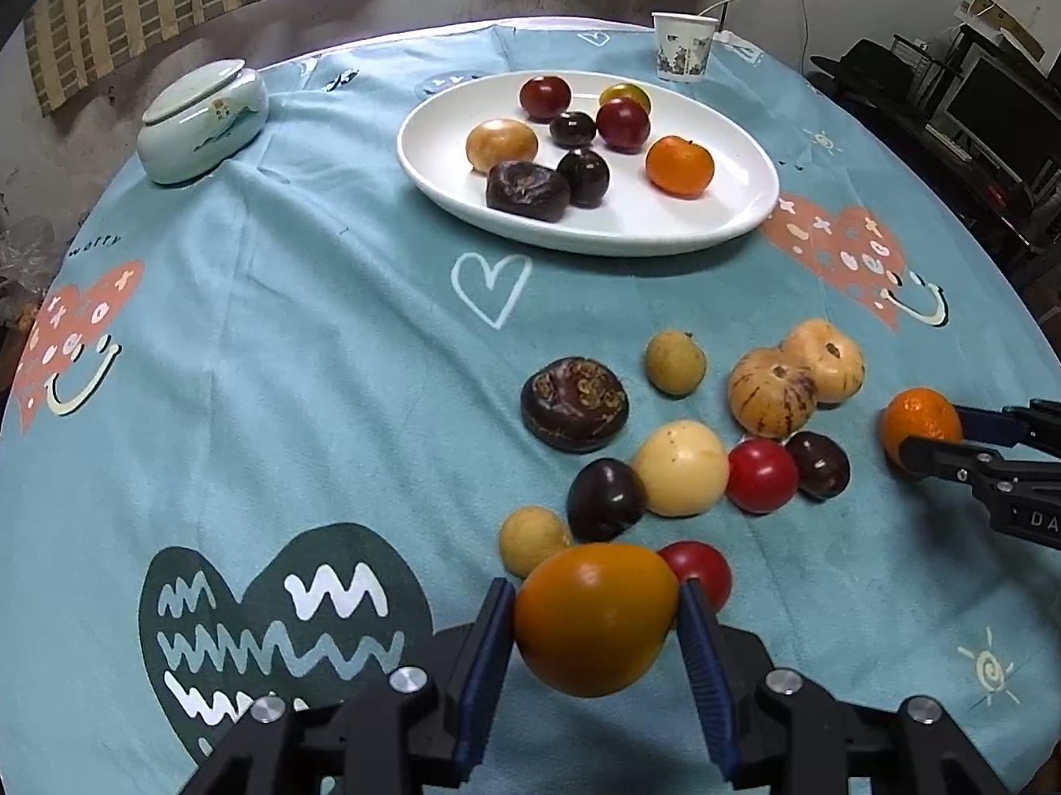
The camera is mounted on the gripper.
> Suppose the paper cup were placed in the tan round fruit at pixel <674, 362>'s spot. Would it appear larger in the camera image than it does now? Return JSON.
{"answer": "yes"}
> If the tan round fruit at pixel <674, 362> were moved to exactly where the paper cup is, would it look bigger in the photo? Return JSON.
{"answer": "no"}
